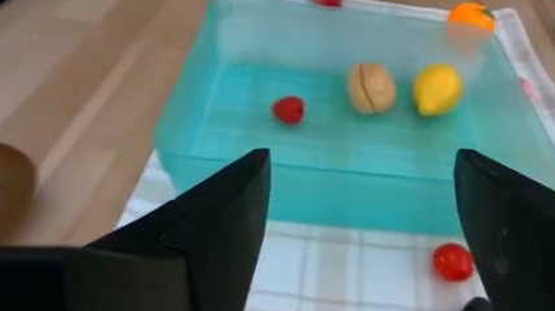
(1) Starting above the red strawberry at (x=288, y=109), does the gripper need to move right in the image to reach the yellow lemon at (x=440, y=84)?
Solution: Yes.
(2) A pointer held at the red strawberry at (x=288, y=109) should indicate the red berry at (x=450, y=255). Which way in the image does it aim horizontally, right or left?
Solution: Right.
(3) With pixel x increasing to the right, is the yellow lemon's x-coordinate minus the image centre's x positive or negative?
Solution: Positive.
